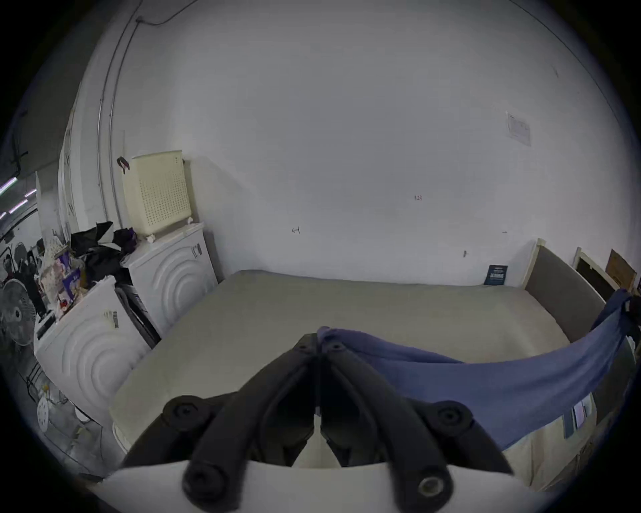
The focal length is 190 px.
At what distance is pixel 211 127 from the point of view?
2.782 ft

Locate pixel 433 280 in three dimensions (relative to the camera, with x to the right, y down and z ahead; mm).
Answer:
(651, 132, 967)

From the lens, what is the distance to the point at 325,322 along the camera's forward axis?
0.75 m

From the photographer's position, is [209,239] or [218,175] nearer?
[218,175]

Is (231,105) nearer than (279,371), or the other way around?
(279,371)

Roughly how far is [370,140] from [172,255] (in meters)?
1.14

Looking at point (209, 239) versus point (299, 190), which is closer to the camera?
point (299, 190)

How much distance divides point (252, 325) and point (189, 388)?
1.224 feet

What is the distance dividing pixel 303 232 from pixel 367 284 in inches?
17.59

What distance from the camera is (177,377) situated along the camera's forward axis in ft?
1.50

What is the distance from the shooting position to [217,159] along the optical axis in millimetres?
940

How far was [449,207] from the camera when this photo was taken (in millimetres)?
794

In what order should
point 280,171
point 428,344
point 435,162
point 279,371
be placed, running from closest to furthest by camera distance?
1. point 279,371
2. point 428,344
3. point 435,162
4. point 280,171

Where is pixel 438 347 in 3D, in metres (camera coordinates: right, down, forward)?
(0.444, 0.340, 0.576)

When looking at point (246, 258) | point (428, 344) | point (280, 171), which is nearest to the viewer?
point (428, 344)

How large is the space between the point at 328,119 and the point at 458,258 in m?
1.00

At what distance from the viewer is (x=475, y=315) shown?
2.219 feet

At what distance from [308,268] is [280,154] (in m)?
0.66

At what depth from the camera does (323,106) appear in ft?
2.35

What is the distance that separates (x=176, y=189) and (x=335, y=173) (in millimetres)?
950

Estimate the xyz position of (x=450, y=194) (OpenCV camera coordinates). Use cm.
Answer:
(64.6, -31.0, 76.5)

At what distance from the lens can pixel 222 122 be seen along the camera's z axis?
2.716 ft

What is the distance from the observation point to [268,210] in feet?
3.33
